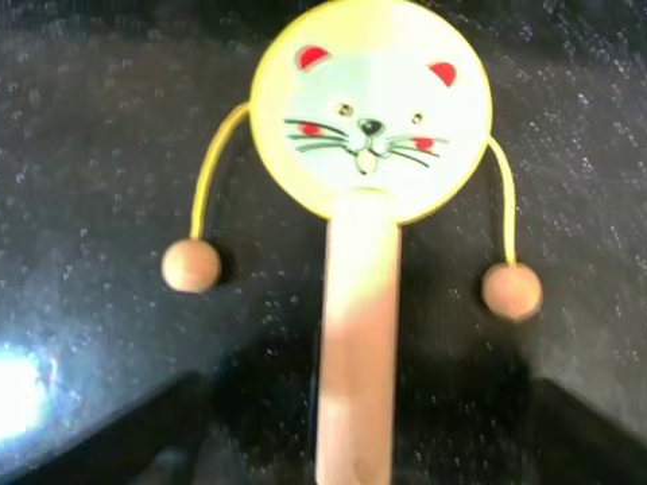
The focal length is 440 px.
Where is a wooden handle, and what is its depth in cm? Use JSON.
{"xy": [363, 251], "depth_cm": 8.8}
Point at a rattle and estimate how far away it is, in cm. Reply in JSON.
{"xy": [365, 109], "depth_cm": 8.9}
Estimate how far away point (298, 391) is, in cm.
9.9
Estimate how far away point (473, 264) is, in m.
0.100
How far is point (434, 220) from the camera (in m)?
0.100
